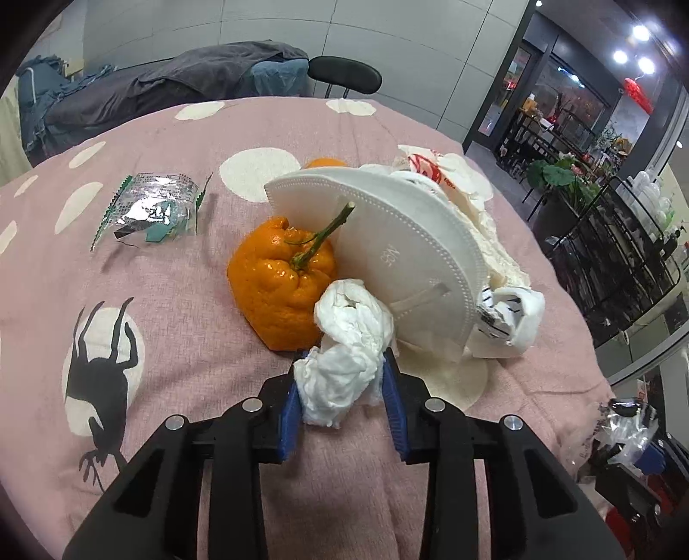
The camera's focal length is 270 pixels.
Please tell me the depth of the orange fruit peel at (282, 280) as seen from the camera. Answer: 11.3 centimeters from the camera.
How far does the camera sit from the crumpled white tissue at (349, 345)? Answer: I'd estimate 9.6 centimeters.
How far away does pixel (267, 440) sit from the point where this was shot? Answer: About 6.5 centimeters from the camera.
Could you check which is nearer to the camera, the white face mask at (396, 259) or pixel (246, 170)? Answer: The white face mask at (396, 259) is in front.
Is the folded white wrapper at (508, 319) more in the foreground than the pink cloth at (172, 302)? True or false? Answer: true
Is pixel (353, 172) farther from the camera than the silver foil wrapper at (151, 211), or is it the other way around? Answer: The silver foil wrapper at (151, 211) is farther.
